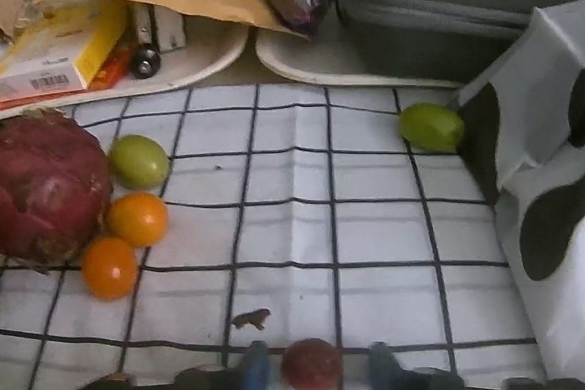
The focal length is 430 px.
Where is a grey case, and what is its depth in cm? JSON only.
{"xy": [438, 17], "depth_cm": 21.6}
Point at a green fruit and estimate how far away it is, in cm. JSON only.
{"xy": [138, 159], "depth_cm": 21.2}
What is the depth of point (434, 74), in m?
0.248
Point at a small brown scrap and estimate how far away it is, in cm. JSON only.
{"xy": [253, 319], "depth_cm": 18.0}
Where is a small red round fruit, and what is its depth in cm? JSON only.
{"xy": [311, 363], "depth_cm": 15.4}
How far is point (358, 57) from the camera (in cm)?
28.0
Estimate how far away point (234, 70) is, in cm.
29.1
